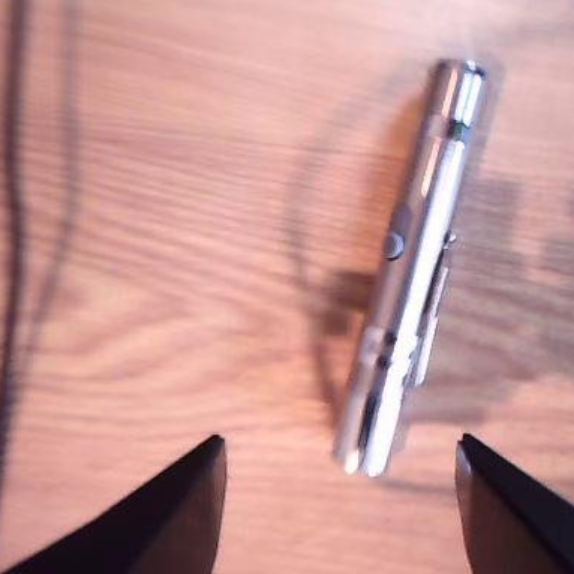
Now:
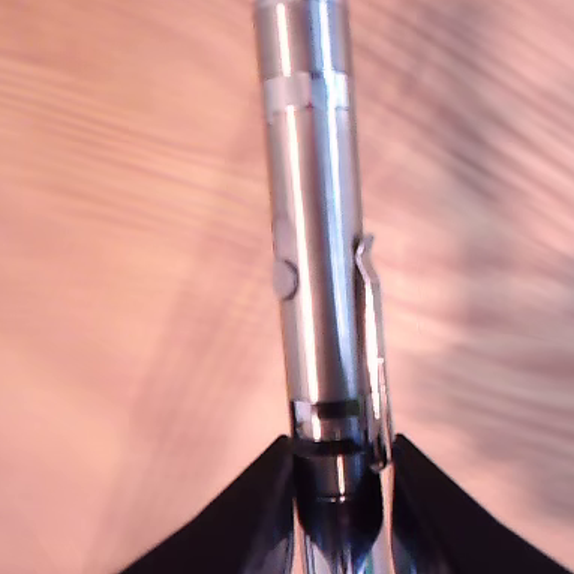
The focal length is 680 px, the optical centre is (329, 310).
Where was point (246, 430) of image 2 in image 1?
[45, 515]
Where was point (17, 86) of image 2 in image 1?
out of view
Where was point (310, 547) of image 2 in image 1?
moved
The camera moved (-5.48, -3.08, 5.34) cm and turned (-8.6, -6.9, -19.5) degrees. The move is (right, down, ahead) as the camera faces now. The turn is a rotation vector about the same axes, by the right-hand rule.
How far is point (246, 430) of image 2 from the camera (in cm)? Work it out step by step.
Match in image 1: (45, 515)
Lens distortion: small
Without the rotation = (45, 515) rotated by (8.6, 6.9, 19.5) degrees = (110, 318)
Disparity in x = 110 - 246 = -136 px
Pixels from centre = 110 - 329 = -219 px
Depth = (focal length * move right - pixels from centre * move ahead) / disparity = (680 * (-5.48) - (-219) * 5.34) / (-136) = (-3726.4 - (-1169.46)) / (-136) = -2556.94 / (-136) = 18.8 cm
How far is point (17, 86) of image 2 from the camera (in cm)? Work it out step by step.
Match in image 1: out of view, so can't triangulate
Depth by eye: about 19.6 cm
